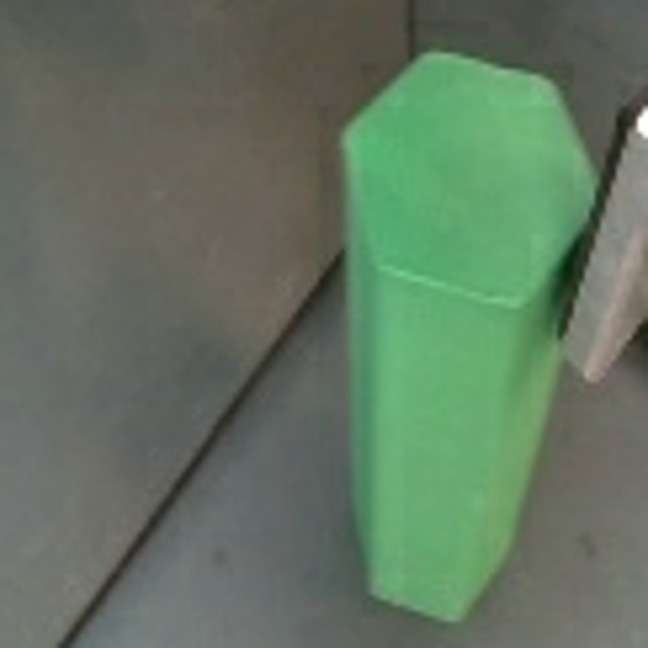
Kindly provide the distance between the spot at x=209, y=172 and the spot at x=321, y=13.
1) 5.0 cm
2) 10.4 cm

1

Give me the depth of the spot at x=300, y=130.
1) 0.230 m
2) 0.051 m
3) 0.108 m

1

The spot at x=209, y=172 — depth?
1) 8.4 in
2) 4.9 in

1

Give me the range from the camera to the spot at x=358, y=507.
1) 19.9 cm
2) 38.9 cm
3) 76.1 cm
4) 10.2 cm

1

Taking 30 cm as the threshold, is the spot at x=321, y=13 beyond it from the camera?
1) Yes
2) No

2

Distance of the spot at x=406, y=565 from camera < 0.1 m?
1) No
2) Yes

1

